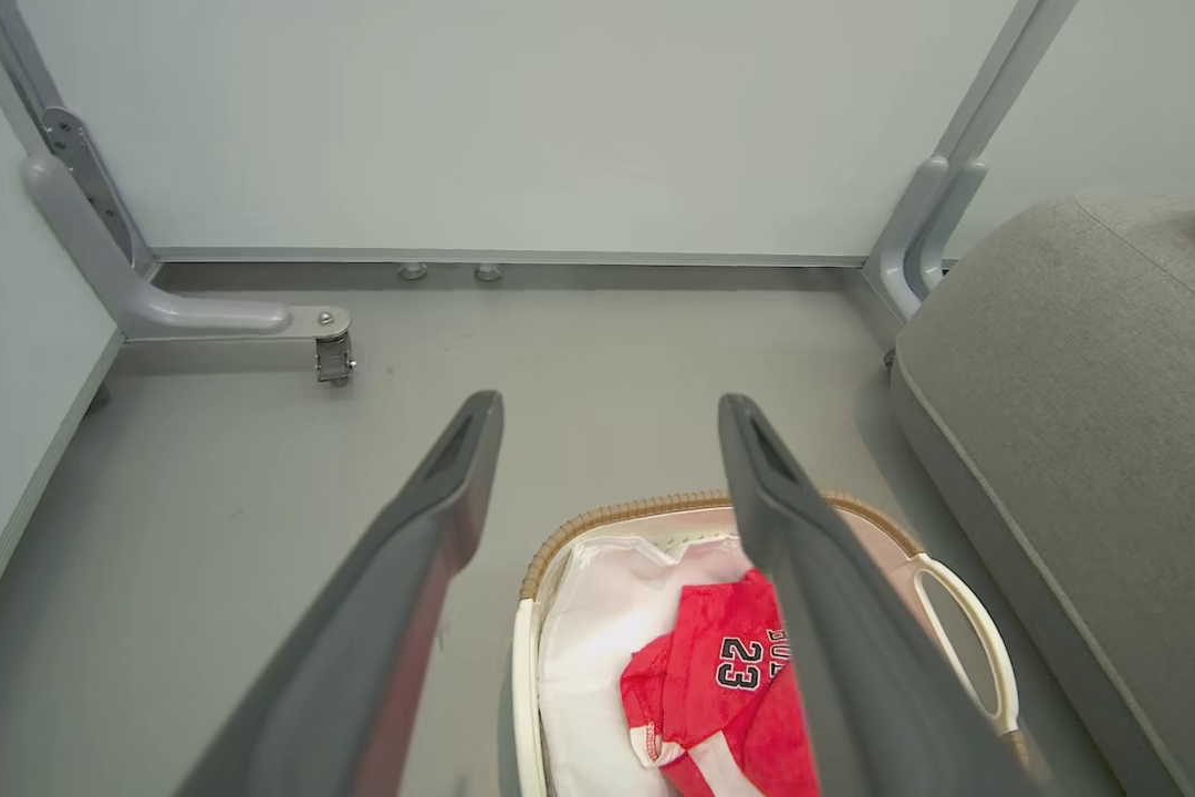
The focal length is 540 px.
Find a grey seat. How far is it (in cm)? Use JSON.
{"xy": [1094, 380], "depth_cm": 40.5}
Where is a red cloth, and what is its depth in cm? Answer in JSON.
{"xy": [710, 699], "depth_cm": 39.2}
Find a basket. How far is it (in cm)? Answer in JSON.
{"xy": [676, 518], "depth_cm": 43.0}
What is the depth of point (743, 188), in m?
0.705
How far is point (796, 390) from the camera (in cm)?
74.1
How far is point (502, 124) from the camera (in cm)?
59.7
